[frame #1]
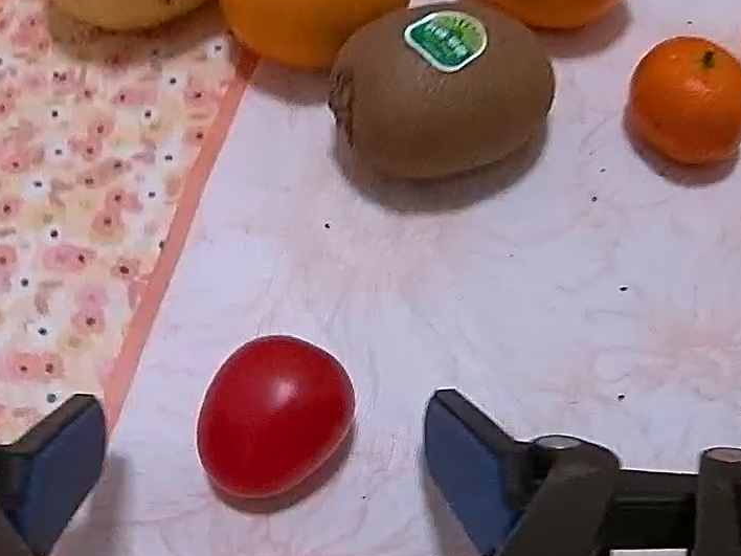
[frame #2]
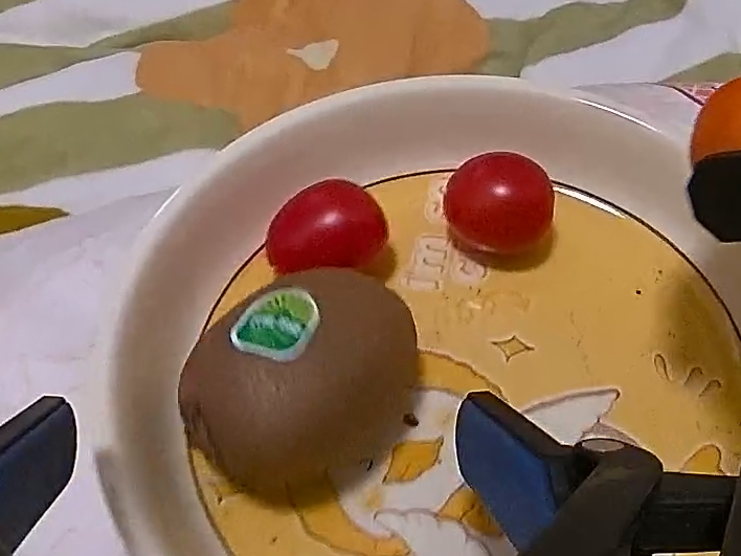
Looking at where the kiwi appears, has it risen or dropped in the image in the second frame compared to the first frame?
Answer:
Dropped
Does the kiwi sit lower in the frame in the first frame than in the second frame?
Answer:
No
